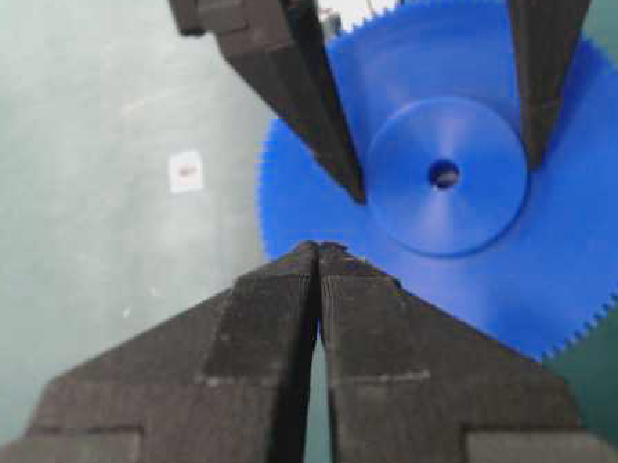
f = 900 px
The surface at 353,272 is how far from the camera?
0.129 metres
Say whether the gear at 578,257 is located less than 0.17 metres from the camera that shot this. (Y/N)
N
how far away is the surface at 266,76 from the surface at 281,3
0.021 metres
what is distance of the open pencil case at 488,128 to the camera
Not in frame
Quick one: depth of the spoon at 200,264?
Not found
